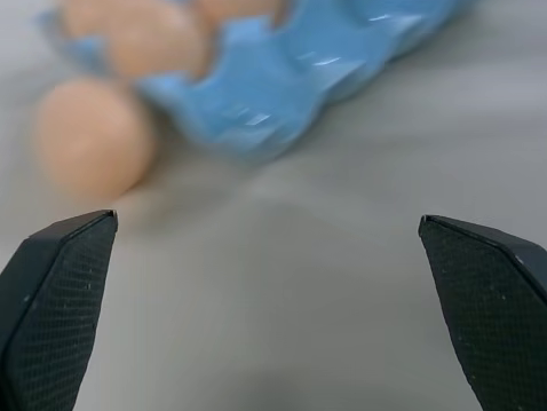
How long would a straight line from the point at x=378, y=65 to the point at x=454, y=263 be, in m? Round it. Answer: 0.12 m
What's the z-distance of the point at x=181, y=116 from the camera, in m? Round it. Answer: 0.17 m
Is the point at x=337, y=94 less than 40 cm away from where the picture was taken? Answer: yes
